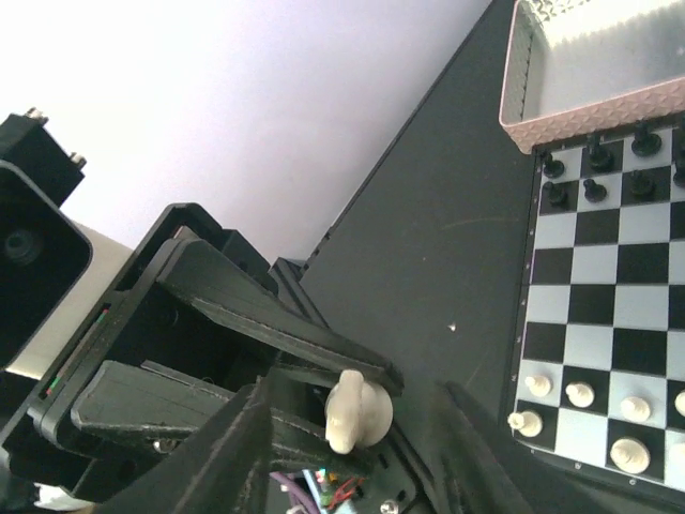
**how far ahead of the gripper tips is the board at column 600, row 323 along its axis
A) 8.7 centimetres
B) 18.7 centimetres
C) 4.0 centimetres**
B

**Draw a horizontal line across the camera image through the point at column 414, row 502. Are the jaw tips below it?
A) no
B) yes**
A

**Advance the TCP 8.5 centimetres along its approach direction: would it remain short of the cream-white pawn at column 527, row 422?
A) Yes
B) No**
A

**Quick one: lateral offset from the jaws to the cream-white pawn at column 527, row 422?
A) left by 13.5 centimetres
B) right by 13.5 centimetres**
B

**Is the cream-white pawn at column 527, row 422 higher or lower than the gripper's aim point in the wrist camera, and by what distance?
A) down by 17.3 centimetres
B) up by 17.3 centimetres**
A

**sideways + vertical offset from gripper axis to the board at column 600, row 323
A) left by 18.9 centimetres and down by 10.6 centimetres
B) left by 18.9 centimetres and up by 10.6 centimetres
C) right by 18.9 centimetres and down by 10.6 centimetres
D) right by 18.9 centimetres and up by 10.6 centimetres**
C

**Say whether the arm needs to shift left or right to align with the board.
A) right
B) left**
A

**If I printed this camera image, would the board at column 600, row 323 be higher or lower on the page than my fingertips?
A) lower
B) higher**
B

